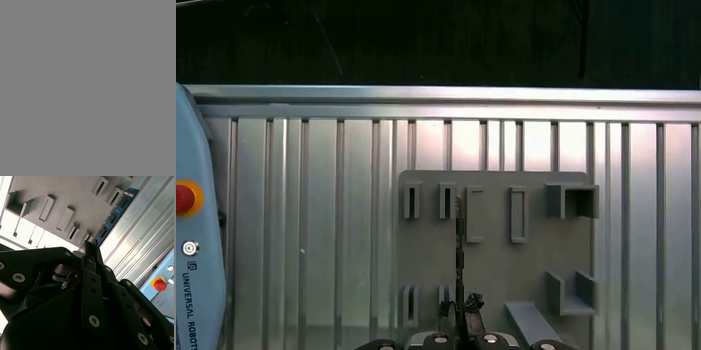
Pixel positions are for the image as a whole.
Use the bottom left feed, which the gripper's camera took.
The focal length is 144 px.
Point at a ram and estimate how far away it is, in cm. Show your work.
Position in the image: (115, 212)
Opposite edges: (96, 240), (133, 188)
Apparent size = sqrt((133 - 96)^2 + (240 - 188)^2) = 64 px
Physical size: about 6.1 cm
Depth = focal length * physical size / apparent size = 144 * 6.1 / 64 = 13.7 cm
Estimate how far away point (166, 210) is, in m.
0.321
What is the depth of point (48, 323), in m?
0.062
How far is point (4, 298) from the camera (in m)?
0.072
